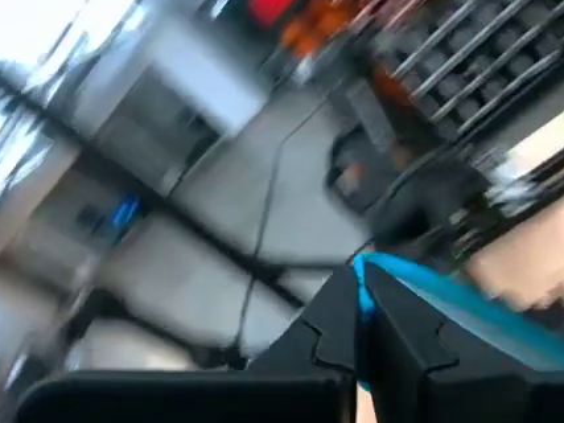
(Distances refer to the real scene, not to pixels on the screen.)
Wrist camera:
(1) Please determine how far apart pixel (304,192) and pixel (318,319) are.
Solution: 3.7 m
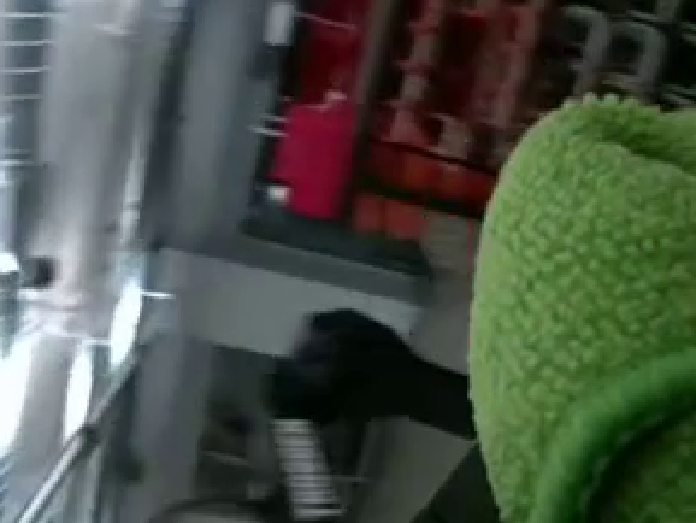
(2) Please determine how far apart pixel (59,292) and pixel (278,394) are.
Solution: 4.1 m
